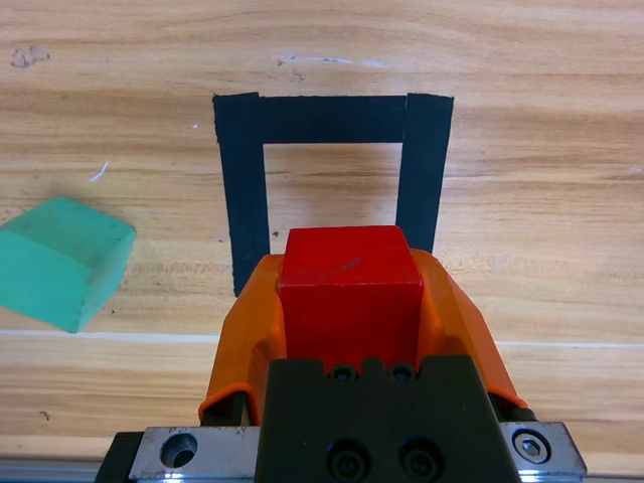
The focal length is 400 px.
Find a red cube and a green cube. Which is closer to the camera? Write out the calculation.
Red cube: at (349, 292), depth ≈ 11.3 cm
Green cube: at (60, 260), depth ≈ 16.3 cm
Comparison: 11.3 < 16.3
Closer to the camera: red cube
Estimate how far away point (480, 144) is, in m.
0.175
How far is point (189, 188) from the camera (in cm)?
18.9
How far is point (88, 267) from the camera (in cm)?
16.4
